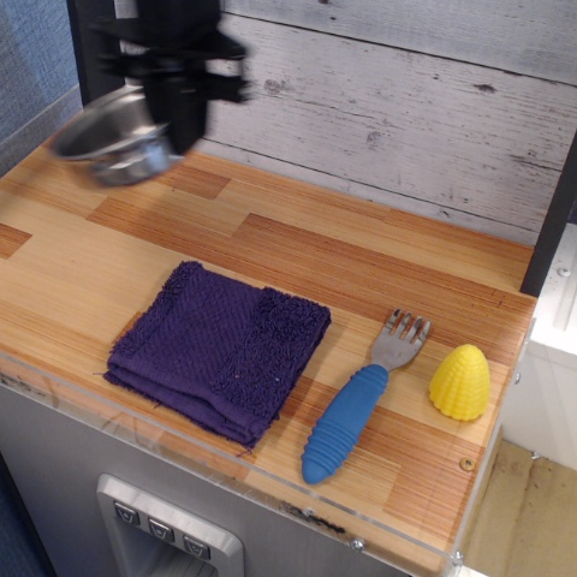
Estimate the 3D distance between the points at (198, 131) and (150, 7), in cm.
8.1
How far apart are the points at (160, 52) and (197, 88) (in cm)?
2.8
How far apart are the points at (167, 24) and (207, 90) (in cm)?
4.1
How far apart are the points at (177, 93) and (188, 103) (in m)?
0.008
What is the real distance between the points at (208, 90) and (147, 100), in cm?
4.1
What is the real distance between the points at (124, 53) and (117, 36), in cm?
2.3
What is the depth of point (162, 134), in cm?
43.4
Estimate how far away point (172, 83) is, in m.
0.399
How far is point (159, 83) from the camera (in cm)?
41.3
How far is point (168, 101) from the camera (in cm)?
41.0
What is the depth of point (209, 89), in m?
0.400
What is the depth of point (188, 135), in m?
0.422
